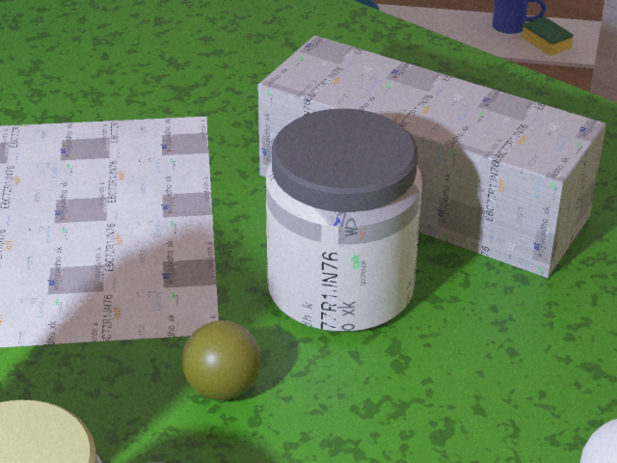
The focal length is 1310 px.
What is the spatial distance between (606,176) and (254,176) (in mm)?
220

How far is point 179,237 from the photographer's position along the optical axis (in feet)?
2.509

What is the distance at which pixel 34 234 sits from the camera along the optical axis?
766 mm

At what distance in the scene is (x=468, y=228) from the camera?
748mm

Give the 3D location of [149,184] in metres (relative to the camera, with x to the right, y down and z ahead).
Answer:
(-0.098, -0.029, 0.805)

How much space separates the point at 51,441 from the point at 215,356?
14.8cm

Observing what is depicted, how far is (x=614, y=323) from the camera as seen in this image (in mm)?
710

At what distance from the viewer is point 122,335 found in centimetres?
70.0

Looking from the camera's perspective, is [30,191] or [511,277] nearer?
[511,277]

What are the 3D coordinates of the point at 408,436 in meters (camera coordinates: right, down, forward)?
(0.049, 0.101, 0.645)

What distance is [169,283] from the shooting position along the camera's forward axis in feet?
2.406

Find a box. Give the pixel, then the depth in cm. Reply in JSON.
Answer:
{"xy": [469, 149], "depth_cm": 72.0}

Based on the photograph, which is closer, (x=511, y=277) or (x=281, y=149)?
(x=281, y=149)

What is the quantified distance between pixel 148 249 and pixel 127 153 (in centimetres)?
9.8

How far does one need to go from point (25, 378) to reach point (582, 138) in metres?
0.329

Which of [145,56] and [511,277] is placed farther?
[145,56]

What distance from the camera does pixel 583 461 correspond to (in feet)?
1.946

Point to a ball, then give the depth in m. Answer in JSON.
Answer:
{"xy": [221, 360], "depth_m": 0.638}

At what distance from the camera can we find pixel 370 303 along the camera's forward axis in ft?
2.251
